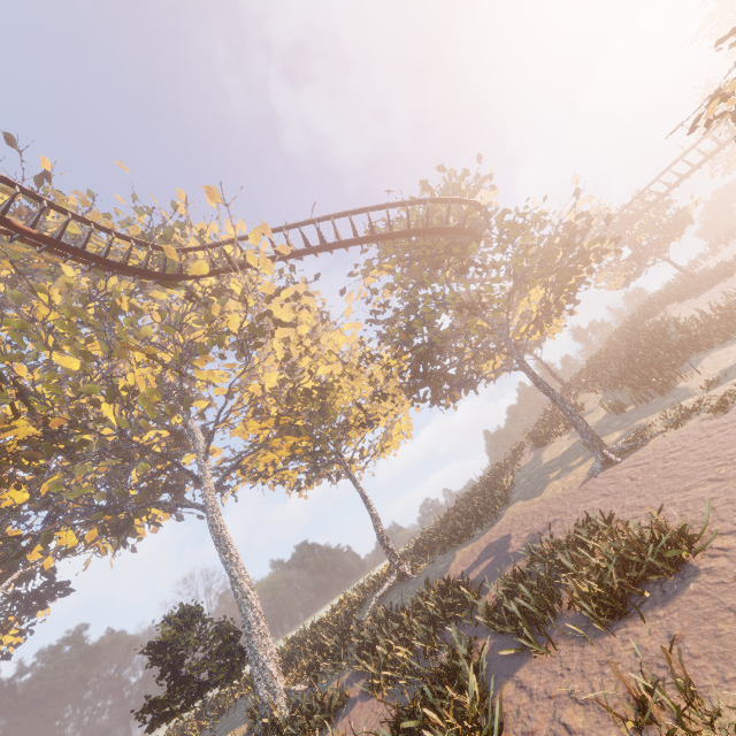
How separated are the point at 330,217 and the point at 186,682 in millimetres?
22918

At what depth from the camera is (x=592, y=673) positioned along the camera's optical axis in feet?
24.0

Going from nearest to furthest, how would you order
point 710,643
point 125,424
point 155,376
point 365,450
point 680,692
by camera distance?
1. point 680,692
2. point 710,643
3. point 125,424
4. point 155,376
5. point 365,450

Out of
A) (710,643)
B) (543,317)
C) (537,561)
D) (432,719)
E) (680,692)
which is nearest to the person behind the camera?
(680,692)

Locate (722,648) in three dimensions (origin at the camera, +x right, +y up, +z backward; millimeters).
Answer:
(6033, -4762, -6258)

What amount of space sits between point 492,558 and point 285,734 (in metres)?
10.9

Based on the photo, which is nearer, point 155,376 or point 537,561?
point 537,561

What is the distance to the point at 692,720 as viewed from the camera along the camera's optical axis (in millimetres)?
5527

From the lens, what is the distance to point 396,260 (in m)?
22.1

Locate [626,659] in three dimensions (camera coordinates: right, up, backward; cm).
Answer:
(500, -564, -712)

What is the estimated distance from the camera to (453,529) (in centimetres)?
2594

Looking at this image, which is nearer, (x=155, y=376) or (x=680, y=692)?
(x=680, y=692)

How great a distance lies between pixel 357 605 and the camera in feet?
81.9

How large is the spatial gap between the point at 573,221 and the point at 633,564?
19026mm

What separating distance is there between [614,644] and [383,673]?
8040 millimetres

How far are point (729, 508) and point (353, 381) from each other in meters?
19.4

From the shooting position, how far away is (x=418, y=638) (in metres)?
14.6

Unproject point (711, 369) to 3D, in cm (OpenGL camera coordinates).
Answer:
(1822, -9, -1953)

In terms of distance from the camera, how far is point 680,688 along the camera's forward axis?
5.84 m

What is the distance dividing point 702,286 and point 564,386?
14.2 metres

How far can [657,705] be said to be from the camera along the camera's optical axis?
5977mm

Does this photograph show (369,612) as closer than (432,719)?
No

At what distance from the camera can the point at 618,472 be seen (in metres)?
16.4
